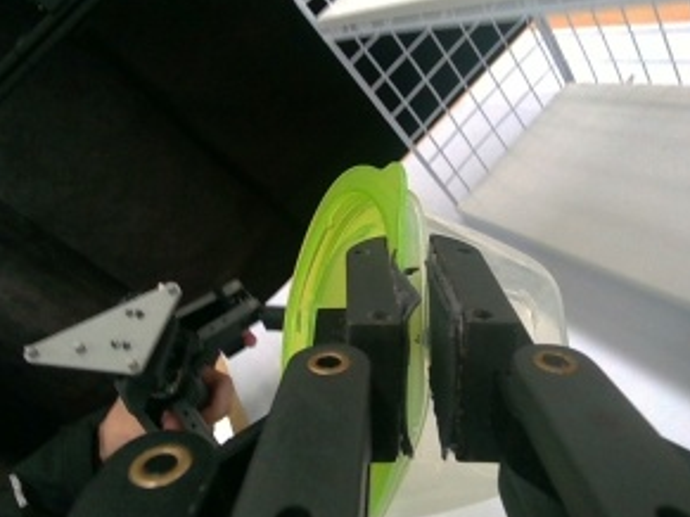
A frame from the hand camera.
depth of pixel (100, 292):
119.8 centimetres
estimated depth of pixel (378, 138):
136.0 centimetres
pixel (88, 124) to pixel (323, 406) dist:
119.4 centimetres
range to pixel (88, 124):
109.0 centimetres
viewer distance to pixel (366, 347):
7.9 centimetres
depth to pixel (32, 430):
122.4 centimetres
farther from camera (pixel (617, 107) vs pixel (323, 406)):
pixel (617, 107)
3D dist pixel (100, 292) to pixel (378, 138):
77.5 centimetres
